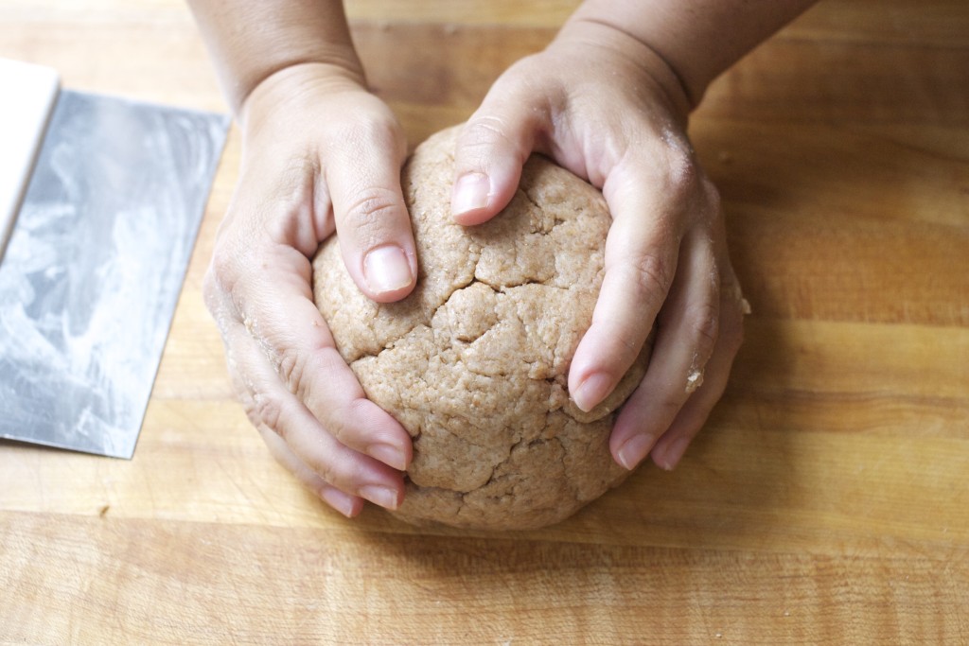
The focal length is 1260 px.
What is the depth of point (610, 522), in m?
0.537
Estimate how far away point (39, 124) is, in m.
0.625
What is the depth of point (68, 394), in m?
0.560
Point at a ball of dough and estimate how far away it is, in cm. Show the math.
Pixel: (487, 350)
Edge pixels: (455, 129), (505, 527)
Span in pixels = √((505 − 455)² + (527 − 129)²) = 401 px
True span ≈ 15.5 cm
Depth = focal length × true span ÷ span in pixels = 1260 × 15.5 ÷ 401 = 48.7 cm
